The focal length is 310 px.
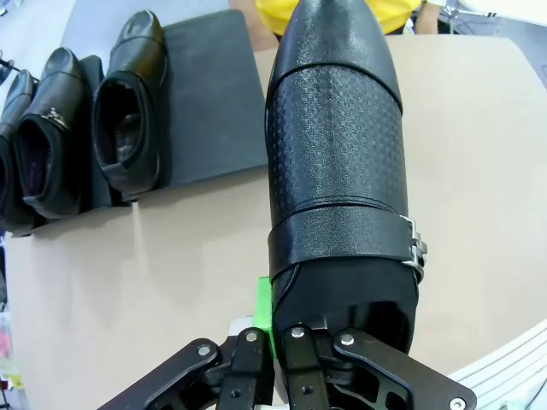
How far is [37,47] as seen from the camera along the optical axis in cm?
167.3

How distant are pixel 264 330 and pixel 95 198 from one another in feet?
1.183

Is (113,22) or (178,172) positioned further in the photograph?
(113,22)

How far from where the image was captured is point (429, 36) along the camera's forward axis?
1.715 ft

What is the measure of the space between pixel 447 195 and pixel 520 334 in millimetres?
266

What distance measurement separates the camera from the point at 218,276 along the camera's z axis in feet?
1.330

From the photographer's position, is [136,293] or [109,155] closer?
[109,155]

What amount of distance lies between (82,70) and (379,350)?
50.0 cm

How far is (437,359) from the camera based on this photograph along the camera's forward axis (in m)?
0.358

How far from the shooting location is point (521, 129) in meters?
0.456

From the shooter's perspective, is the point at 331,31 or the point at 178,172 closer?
the point at 331,31

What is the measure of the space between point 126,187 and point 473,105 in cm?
57.8

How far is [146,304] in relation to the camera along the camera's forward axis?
0.397 m

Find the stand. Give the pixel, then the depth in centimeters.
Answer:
(209, 94), 38.6 centimeters

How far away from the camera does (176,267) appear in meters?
0.410

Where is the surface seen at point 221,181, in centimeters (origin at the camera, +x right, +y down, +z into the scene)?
(-7.7, -4.1, 44.3)

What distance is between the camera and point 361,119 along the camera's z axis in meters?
0.130

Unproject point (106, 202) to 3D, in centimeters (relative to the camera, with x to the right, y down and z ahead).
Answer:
(-22.7, -0.9, 37.5)
